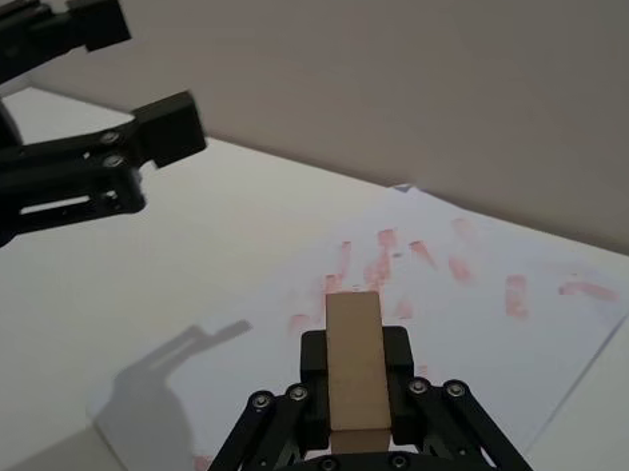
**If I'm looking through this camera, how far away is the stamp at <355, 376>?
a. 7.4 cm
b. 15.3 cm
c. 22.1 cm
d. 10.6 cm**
b.

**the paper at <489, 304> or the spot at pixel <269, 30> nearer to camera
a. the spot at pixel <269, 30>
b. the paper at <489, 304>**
b.

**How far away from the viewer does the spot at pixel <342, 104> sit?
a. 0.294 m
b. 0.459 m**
b.

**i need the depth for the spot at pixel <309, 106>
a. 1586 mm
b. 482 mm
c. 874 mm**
b.

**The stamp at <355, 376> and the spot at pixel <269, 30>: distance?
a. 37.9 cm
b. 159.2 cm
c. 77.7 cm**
a.

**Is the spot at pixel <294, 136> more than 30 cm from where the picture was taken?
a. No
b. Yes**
b.

